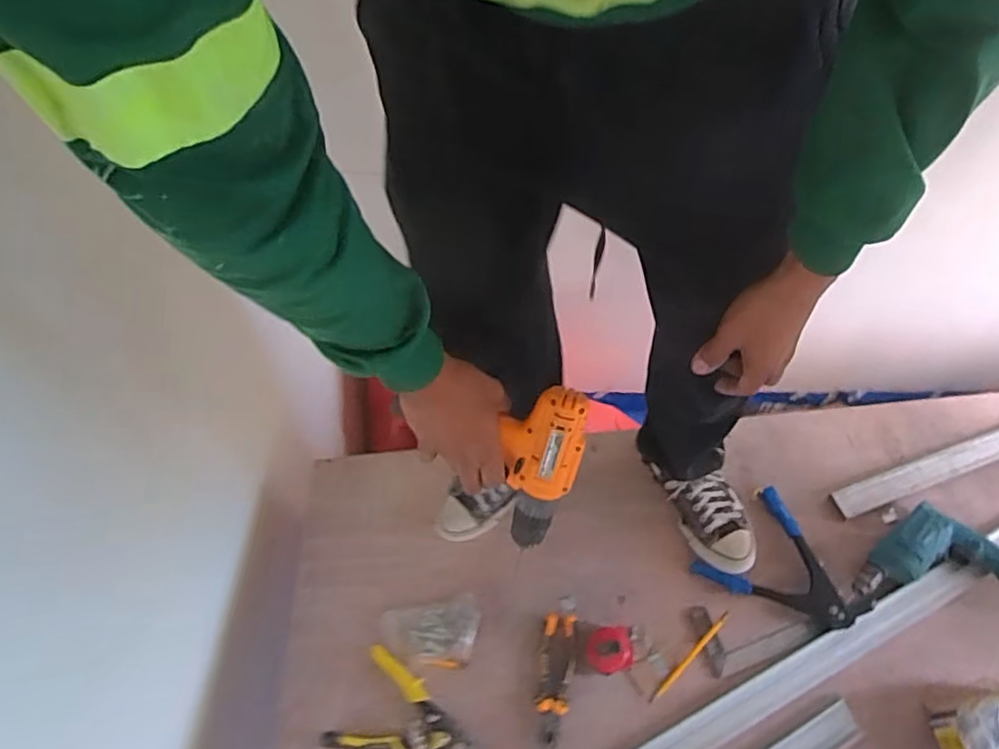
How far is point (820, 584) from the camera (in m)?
0.964
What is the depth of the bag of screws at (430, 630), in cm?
92.5
